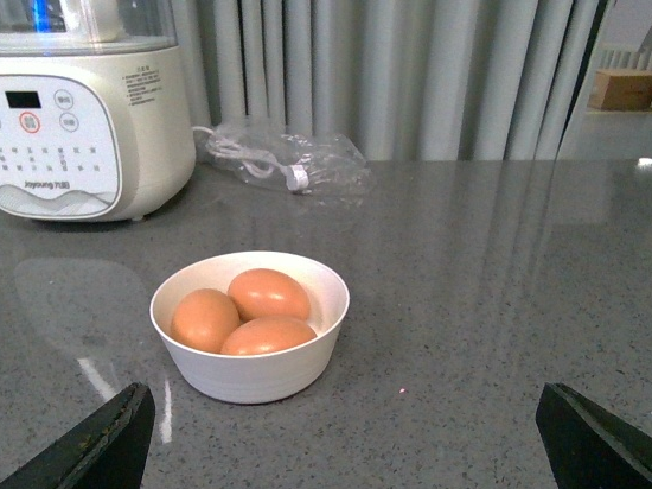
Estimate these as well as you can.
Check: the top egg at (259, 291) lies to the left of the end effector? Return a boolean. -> True
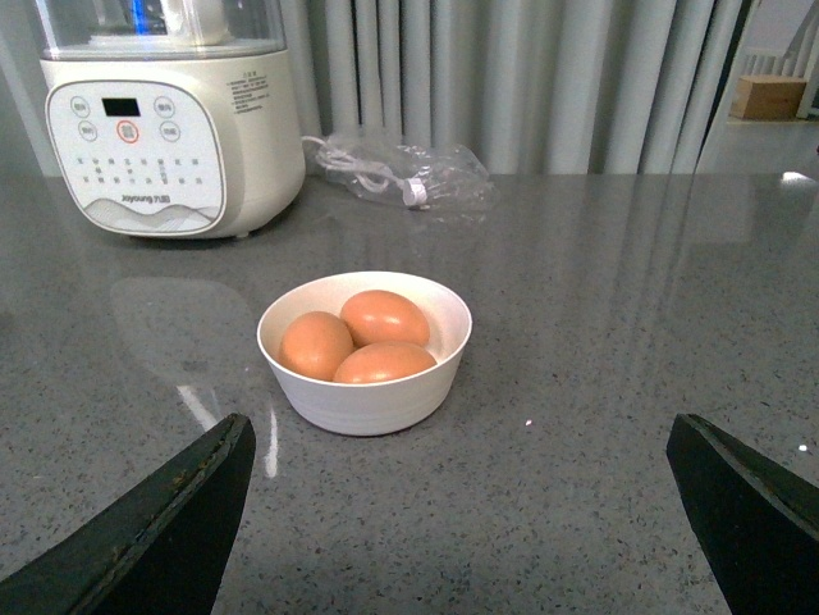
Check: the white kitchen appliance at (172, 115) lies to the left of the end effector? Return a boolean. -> True
